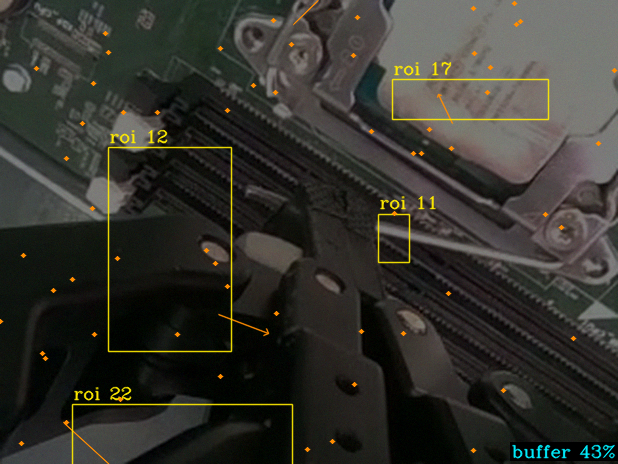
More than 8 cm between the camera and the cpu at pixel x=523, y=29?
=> Yes
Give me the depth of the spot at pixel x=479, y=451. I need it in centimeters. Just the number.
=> 9.2
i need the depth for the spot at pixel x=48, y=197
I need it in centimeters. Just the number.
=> 20.1
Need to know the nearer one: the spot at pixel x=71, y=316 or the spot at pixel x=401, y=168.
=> spot at pixel x=71, y=316
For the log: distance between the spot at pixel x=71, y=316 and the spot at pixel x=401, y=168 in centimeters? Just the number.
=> 10.5
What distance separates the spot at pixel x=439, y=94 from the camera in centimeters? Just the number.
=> 16.1
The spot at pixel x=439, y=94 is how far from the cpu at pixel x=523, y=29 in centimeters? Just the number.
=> 2.1
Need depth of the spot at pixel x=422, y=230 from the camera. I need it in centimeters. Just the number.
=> 18.4
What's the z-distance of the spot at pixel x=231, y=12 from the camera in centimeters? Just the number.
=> 17.5
